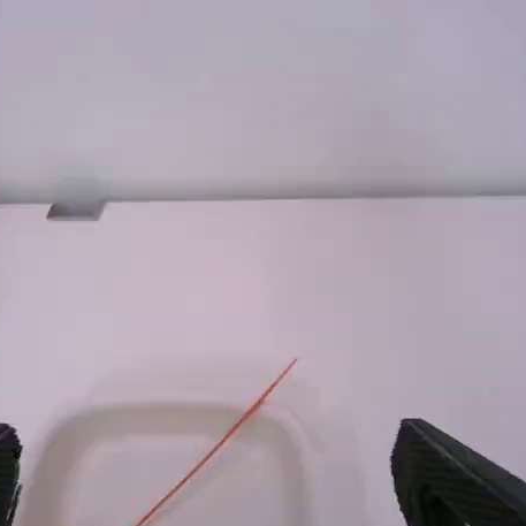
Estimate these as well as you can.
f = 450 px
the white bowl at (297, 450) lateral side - right
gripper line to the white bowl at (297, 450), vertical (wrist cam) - down: 15.9 centimeters
